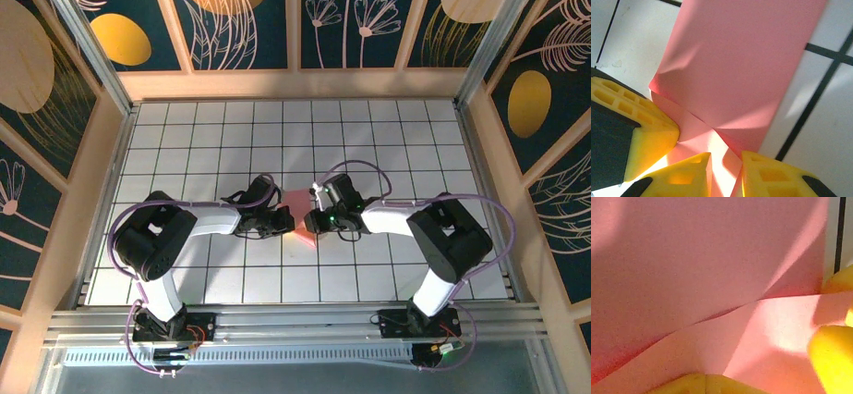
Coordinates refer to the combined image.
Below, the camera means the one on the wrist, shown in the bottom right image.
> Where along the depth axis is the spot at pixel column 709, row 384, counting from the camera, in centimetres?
8.5cm
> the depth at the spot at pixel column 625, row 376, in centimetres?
7.6cm
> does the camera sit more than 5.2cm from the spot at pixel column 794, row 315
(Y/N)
Y
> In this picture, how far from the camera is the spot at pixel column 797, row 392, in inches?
4.9in
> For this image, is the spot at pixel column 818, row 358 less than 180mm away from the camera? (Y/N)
Y
